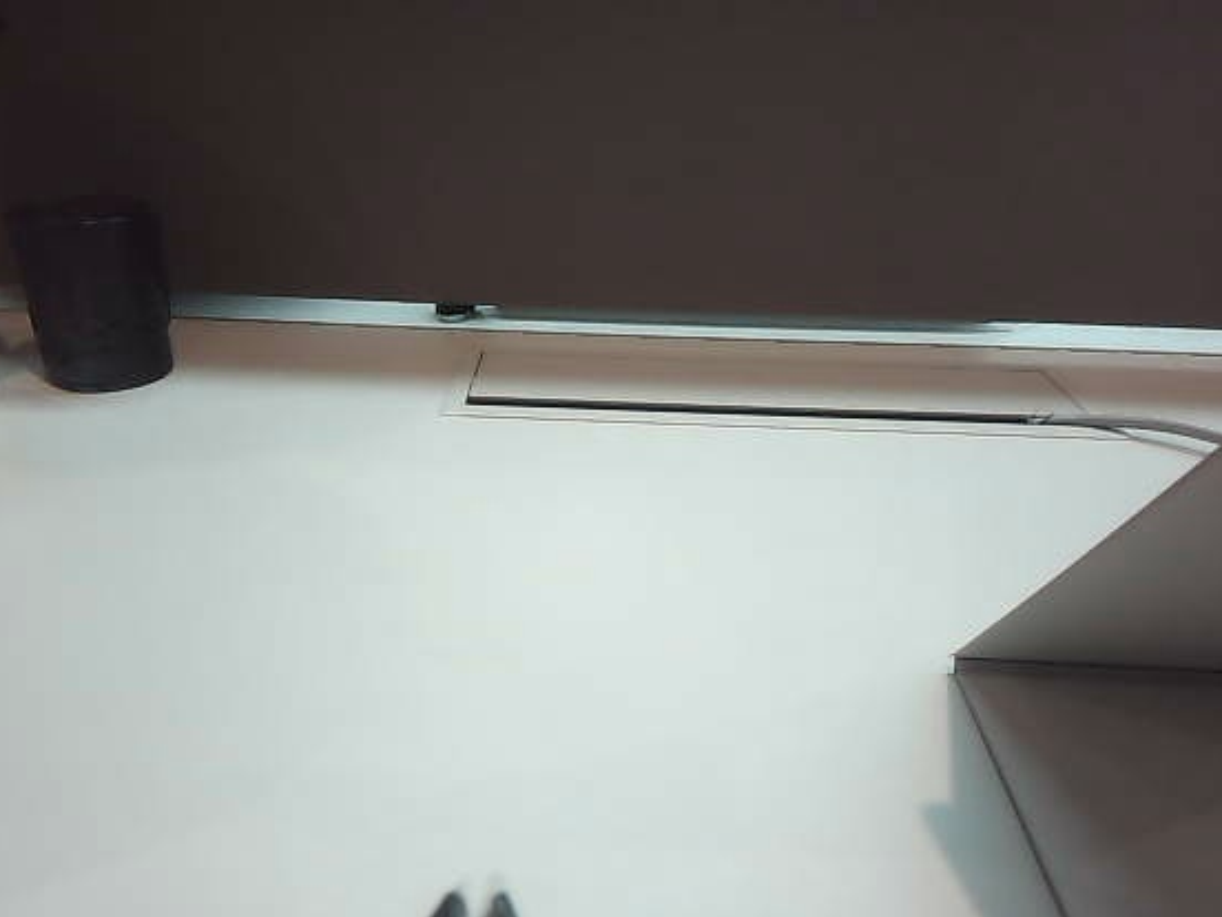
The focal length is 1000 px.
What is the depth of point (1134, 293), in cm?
64.5
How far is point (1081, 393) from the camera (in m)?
0.596
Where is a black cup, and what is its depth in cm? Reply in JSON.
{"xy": [100, 293], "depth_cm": 55.8}
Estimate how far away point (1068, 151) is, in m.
0.594
